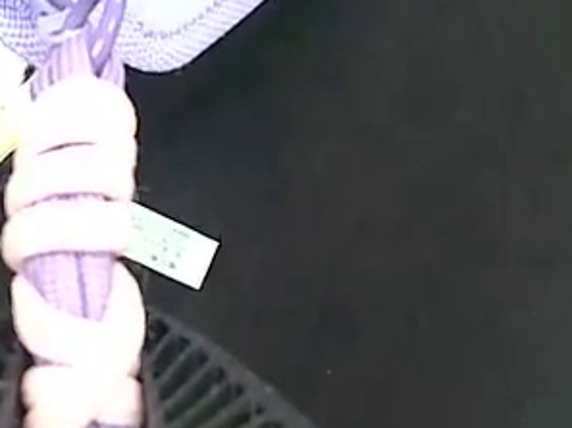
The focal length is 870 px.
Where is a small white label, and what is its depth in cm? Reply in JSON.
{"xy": [168, 247], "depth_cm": 26.6}
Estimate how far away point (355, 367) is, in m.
0.292
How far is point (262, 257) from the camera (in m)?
0.280
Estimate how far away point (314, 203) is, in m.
0.283
